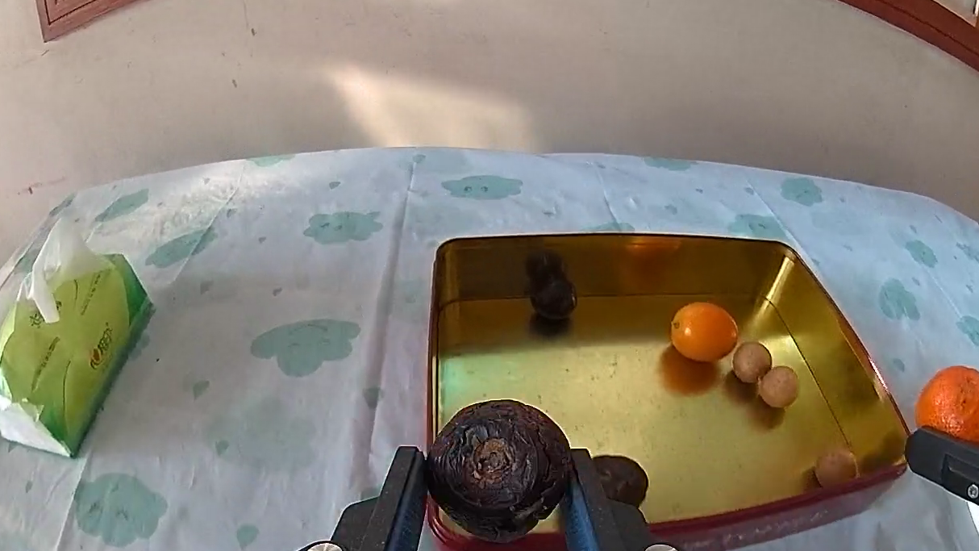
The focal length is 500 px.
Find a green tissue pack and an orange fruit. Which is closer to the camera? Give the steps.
Green tissue pack: at (82, 307), depth ~ 23.6 cm
Orange fruit: at (705, 333), depth ~ 26.3 cm
Compare the depths: 23.6 < 26.3
Answer: green tissue pack
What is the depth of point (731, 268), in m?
0.304
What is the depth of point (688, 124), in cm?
55.2
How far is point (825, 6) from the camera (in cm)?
41.3
